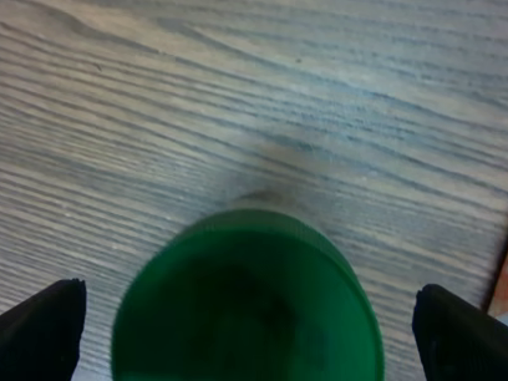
range to the green lid at (245, 308) from gripper tips - 0.6 centimeters.
